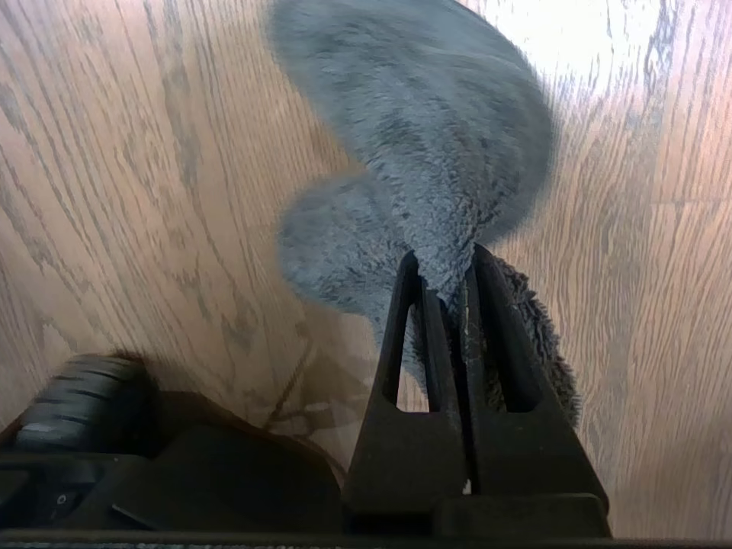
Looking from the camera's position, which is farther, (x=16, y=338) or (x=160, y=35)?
(x=16, y=338)

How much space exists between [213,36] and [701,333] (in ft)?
1.814

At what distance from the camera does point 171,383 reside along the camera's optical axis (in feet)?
1.824

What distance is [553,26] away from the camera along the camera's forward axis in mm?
382

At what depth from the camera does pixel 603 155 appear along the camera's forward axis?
422 millimetres

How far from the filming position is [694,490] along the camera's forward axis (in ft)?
1.918

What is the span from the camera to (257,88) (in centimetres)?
42.3

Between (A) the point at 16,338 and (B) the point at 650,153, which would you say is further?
(A) the point at 16,338

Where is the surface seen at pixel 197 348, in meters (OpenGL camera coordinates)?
(-0.177, -0.079, -0.536)

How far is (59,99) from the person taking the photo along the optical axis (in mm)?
441

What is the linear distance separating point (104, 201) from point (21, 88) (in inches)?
4.32

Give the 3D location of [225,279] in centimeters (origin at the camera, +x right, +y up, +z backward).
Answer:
(-13.8, -0.6, -50.0)

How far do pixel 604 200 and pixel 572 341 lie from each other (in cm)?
15.6

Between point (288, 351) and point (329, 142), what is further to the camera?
point (288, 351)

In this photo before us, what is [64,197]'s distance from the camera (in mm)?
480

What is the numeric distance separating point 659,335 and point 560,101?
0.277 m

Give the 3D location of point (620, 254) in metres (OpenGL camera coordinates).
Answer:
(0.249, 0.020, -0.461)

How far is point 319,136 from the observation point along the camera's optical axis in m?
0.436

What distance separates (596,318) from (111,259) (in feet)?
1.615

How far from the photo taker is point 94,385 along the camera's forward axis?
0.488 meters
